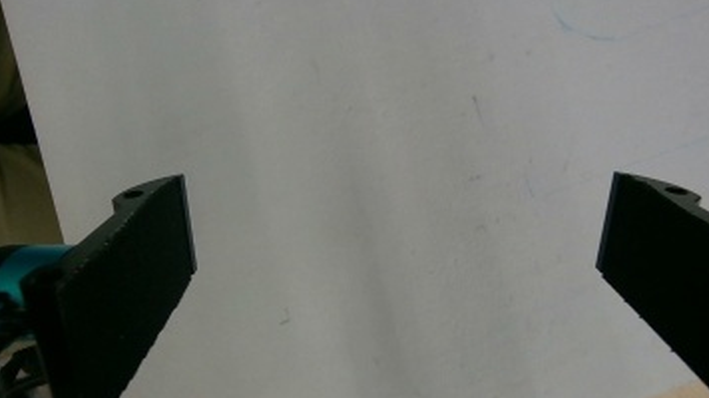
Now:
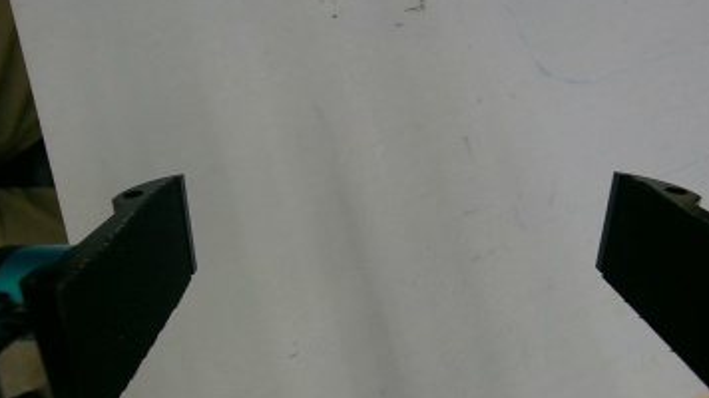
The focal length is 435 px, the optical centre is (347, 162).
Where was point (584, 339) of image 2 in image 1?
[590, 312]
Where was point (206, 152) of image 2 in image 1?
[196, 109]
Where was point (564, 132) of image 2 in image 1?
[583, 93]
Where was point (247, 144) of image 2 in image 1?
[240, 101]
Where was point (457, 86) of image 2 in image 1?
[467, 41]
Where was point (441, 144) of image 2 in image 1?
[447, 104]
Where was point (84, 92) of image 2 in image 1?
[67, 44]
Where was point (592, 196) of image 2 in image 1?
[609, 163]
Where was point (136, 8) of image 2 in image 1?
out of view
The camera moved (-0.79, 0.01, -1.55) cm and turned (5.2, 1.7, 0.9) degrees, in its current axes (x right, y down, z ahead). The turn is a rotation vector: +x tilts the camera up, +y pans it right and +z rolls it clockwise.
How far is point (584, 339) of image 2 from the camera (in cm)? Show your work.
In image 1: (590, 312)
Lens distortion: small
Without the rotation = (590, 312) rotated by (-5.2, -1.7, -0.9) degrees = (584, 351)
Shift in y = 351 − 339 = 12 px
Pixels from centre = 351 − 162 = 189 px
Depth = (focal length × move down − pixels from centre × move ahead) ÷ shift = (435 × 0.01 − 189 × (-1.55)) ÷ 12 = (4.35 − (-292.95)) ÷ 12 = 297.3 ÷ 12 = 24.8 cm
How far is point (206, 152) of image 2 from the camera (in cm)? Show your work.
In image 1: (196, 109)
Lens distortion: small
Without the rotation = (196, 109) rotated by (-5.2, -1.7, -0.9) degrees = (182, 151)
Shift in x = 182 − 206 = -24 px
Pixels from centre = 182 − 347 = -165 px
Depth = (focal length × move right − pixels from centre × move ahead) ÷ shift = (435 × (-0.79) − (-165) × (-1.55)) ÷ (-24) = (-343.65 − 255.75) ÷ (-24) = -599.4 ÷ (-24) = 25.0 cm
